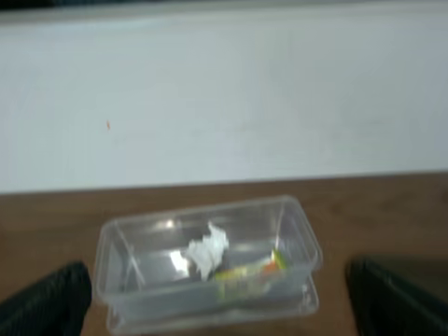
> How far in front of the tool tip does the small white tissue sit along the gripper's axis, ignoring sideways offset, in centimeters? A rough figure will do.
33 cm ahead.
> Whether the small white tissue is to the gripper's right. Reply YES or NO.
NO
